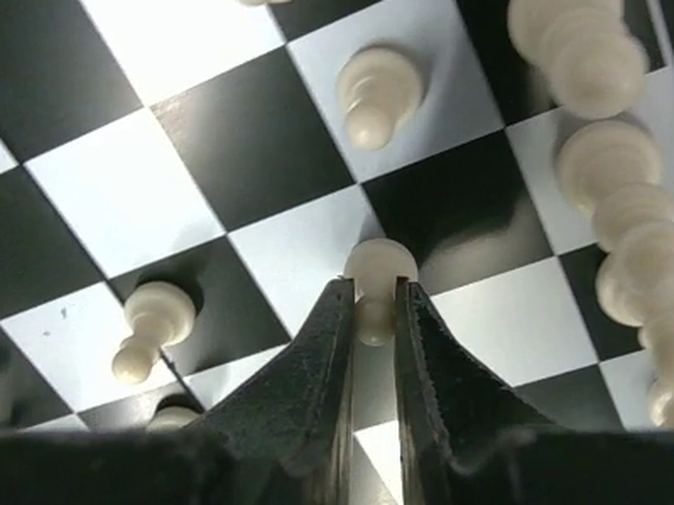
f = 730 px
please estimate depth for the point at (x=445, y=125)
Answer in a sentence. The camera is separated from the point at (x=445, y=125) by 14.0 cm.
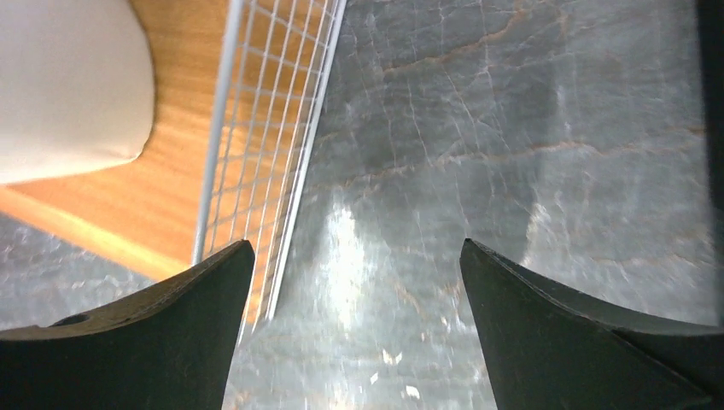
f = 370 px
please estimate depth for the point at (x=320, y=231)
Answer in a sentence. The camera is separated from the point at (x=320, y=231) by 20.7 cm.
